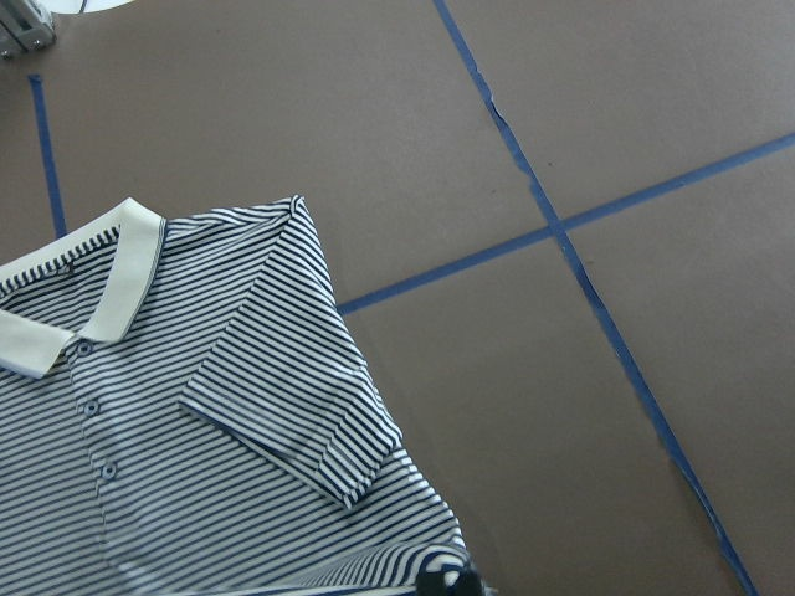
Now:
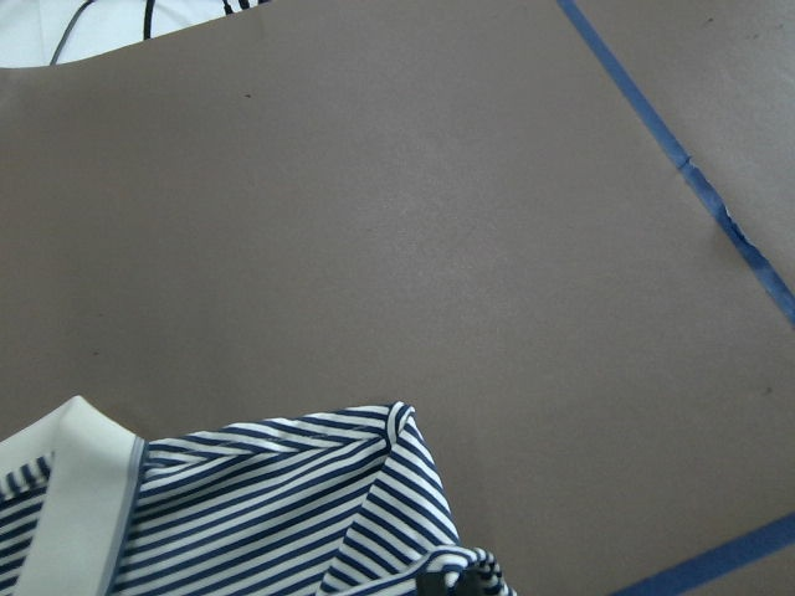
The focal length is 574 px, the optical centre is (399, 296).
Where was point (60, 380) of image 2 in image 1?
[118, 193]
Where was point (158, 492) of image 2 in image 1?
[175, 241]
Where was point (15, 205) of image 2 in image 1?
[82, 100]
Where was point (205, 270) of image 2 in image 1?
[196, 134]
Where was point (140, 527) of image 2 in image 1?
[167, 259]
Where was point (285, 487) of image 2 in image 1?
[238, 240]
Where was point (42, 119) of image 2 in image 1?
[93, 48]
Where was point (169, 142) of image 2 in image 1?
[172, 61]
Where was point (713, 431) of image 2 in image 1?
[461, 210]
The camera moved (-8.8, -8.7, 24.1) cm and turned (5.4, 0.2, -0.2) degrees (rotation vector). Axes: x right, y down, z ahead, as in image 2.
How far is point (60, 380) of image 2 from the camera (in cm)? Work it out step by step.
Same point in image 1: (118, 193)
Lens distortion: small
Without the rotation = (118, 193) rotated by (-5.4, -0.2, 0.2) degrees = (119, 247)
Parallax in y = 247 - 380 = -133 px
Pixels from centre = 247 - 296 = -49 px
Depth = (focal length × move down - pixels from centre × move ahead) / parallax = (574 × (-8.7) - (-49) × 24.1) / (-133) = (-4993.8 - (-1180.9)) / (-133) = -3812.9 / (-133) = 28.7 cm
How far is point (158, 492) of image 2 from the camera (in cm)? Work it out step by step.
Same point in image 1: (175, 241)
Lens distortion: small
Without the rotation = (175, 241) rotated by (-5.4, -0.2, 0.2) degrees = (174, 294)
Parallax in y = 294 - 492 = -198 px
Pixels from centre = 294 - 296 = -2 px
Depth = (focal length × move down - pixels from centre × move ahead) / parallax = (574 × (-8.7) - (-2) × 24.1) / (-198) = (-4993.8 - (-48.2)) / (-198) = -4945.6 / (-198) = 25.0 cm
